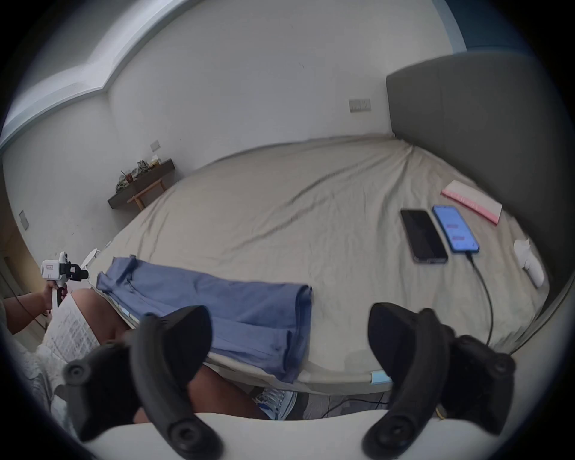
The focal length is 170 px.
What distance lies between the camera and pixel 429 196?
368 millimetres

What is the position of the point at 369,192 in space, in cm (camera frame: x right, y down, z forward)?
(23.7, -10.9, 44.4)

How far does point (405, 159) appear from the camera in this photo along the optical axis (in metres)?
0.59

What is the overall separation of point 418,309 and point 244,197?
23.53 inches

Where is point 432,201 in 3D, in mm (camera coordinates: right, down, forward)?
(395, -78, 347)

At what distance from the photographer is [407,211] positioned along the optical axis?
0.34 meters

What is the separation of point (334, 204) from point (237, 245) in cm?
27.1

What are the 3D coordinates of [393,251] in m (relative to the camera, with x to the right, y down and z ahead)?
(0.195, 0.040, 0.273)

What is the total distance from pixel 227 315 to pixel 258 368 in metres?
0.10

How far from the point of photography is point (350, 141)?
38.00 inches

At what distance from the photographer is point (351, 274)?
10.39 inches

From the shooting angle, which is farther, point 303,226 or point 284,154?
point 284,154

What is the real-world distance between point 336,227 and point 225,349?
312 mm

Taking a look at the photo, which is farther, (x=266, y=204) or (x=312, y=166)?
(x=312, y=166)

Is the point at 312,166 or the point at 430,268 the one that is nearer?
the point at 430,268

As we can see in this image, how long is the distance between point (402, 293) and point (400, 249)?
9.3 centimetres

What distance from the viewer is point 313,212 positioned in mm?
428

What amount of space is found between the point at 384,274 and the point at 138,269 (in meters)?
0.62

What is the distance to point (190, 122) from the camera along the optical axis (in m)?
1.29

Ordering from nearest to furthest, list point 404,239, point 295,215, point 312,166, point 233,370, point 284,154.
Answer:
point 233,370 → point 404,239 → point 295,215 → point 312,166 → point 284,154

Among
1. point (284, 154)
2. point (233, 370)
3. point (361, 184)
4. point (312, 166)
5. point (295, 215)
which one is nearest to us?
point (233, 370)

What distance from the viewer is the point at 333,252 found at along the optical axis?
0.31 metres

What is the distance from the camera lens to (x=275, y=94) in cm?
109.0
